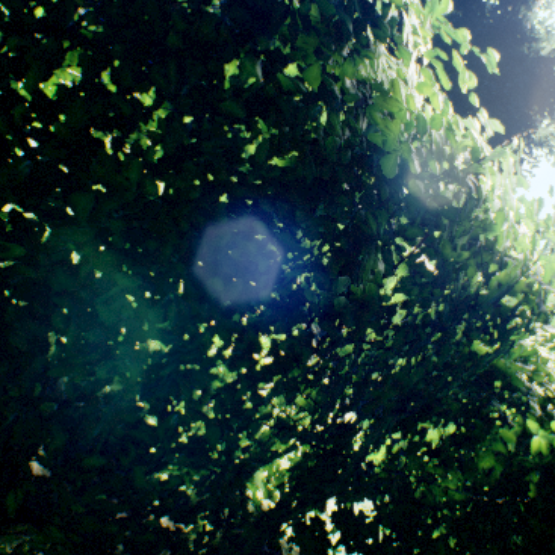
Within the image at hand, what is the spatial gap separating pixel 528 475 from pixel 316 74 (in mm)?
2395

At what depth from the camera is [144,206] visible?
3.82 ft

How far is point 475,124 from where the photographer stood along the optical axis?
1.63 meters

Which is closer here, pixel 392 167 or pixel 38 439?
pixel 392 167

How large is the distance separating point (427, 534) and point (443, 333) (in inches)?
36.4

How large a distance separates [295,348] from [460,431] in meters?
1.22

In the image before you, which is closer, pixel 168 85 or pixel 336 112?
pixel 168 85

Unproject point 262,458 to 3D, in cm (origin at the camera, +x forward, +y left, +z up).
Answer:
(173, 4, -59)

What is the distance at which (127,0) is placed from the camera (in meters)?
1.22

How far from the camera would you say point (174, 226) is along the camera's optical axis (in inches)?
50.8

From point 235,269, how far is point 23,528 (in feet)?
3.96

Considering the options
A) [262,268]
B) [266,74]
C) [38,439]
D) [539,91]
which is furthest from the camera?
[539,91]

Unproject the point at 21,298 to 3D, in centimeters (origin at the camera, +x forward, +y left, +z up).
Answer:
(133, 62, -4)

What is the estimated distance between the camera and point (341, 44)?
4.20ft

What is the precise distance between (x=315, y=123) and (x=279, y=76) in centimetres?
142

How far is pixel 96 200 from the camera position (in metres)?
1.03

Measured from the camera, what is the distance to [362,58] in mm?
1270

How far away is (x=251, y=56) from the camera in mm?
1033

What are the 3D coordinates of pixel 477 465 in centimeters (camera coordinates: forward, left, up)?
(230, -95, -88)

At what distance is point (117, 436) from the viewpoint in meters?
1.50

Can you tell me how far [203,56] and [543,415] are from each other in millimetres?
2718

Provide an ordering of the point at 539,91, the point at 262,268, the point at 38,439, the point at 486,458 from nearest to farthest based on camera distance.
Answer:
1. the point at 262,268
2. the point at 38,439
3. the point at 486,458
4. the point at 539,91

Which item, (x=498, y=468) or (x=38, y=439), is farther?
(x=498, y=468)
